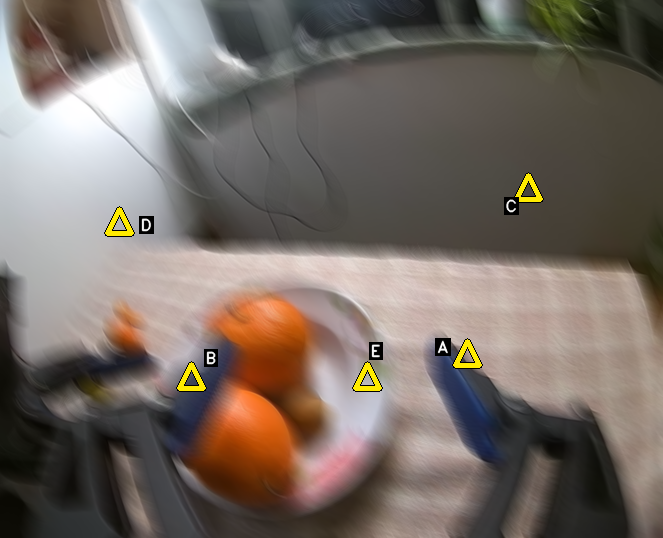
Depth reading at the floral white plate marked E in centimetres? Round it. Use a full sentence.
The image puts the floral white plate marked E at a depth of 17 cm.
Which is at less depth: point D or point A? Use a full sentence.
Of point D and point A, the camera is closer to point A.
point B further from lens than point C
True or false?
False.
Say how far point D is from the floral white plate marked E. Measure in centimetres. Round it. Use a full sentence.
As the crow flies, point D to the floral white plate marked E is 60 cm.
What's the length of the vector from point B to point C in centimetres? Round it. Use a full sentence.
Measured point to point, point B and point C are 56 cm apart.
